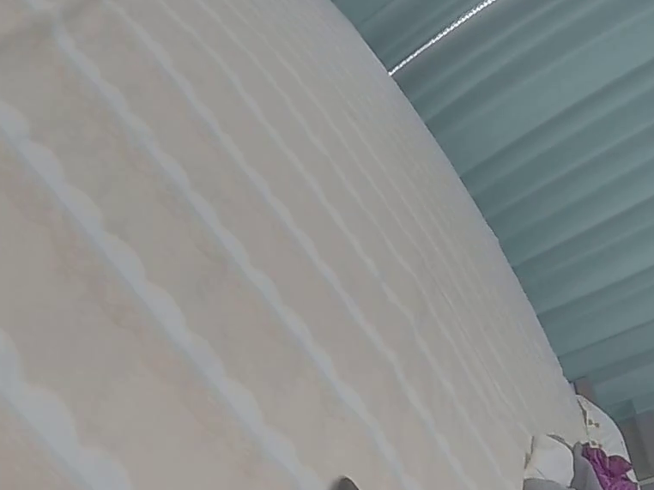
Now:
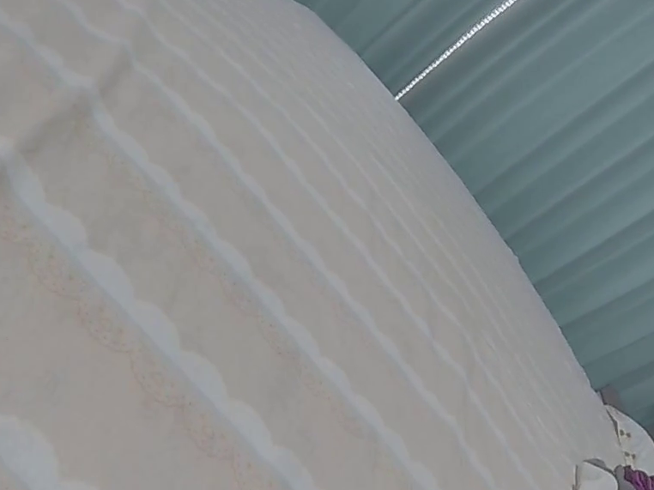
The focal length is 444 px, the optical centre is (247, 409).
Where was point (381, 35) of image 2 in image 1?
[380, 11]
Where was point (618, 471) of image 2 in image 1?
[576, 447]
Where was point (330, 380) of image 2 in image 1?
[258, 287]
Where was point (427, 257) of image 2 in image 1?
[390, 210]
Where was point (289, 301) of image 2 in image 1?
[225, 213]
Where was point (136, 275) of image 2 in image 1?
[71, 165]
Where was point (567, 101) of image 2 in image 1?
[562, 90]
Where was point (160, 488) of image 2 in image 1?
[61, 340]
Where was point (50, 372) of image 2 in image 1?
out of view
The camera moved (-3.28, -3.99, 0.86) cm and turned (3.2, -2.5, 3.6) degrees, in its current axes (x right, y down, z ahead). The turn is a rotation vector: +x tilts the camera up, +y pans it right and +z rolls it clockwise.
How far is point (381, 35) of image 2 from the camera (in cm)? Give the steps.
In image 1: (380, 11)
Lens distortion: too large to triangulate
Depth by eye ~ 111.5 cm
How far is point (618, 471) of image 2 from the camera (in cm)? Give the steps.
In image 1: (576, 447)
Lens distortion: too large to triangulate
Depth by eye ~ 56.4 cm
